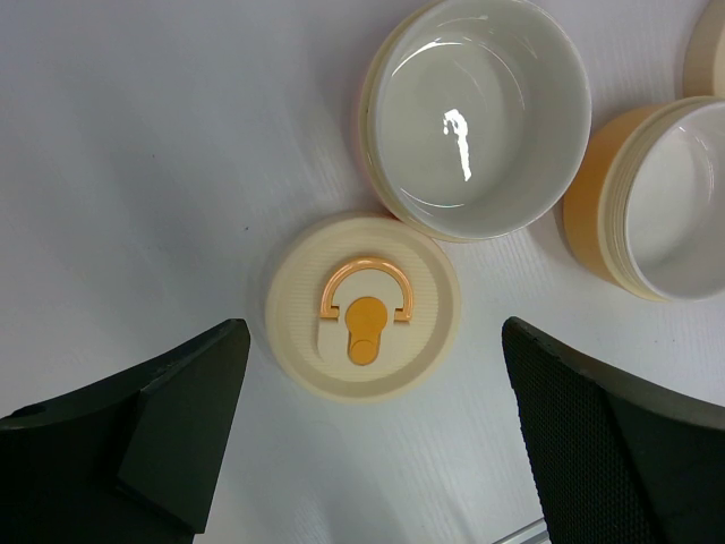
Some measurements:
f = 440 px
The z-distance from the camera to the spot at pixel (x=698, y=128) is 25.8 cm.
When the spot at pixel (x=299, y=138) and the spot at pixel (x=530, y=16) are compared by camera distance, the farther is the spot at pixel (x=299, y=138).
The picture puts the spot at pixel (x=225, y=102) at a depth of 22.7 cm.
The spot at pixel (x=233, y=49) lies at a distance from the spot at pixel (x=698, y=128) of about 26.7 cm.
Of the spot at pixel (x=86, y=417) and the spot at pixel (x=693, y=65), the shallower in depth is the spot at pixel (x=86, y=417).
